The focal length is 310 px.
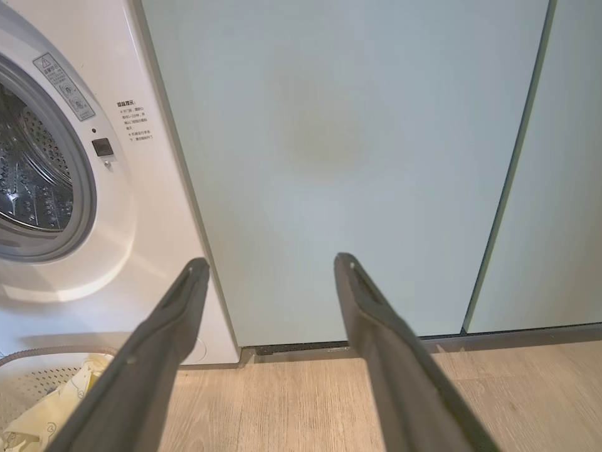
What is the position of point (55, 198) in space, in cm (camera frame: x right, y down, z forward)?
(-37.7, -4.3, 43.4)

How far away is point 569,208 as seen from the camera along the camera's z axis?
453 millimetres

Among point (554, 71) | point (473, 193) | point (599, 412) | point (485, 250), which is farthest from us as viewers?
point (599, 412)

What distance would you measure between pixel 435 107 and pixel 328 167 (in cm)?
13.8

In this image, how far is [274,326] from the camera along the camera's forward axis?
21.63 inches

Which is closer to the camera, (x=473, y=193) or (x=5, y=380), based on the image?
(x=473, y=193)

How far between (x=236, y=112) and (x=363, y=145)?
0.157m

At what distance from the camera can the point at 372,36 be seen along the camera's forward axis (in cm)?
32.1

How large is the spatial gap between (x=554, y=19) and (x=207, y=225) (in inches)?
18.16

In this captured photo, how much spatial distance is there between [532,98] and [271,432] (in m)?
0.615

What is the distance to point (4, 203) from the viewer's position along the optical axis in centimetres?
44.9

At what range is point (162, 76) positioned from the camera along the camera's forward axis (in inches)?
12.67

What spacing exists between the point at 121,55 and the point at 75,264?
0.353 metres

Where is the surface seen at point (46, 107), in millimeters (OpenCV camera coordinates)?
(-311, -146, 341)

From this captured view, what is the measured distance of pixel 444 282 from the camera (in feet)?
1.685

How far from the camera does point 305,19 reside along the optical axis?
1.006 feet

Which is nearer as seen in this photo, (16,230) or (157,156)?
(157,156)

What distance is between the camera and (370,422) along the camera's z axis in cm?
53.9

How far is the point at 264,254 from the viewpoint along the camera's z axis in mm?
460

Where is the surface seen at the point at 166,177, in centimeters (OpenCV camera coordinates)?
(-17.4, -6.2, 38.4)

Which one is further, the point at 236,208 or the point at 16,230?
the point at 16,230

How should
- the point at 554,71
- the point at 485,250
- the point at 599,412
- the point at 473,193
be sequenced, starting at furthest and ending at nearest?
the point at 599,412 > the point at 485,250 > the point at 473,193 > the point at 554,71

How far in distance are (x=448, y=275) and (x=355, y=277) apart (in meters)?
0.469
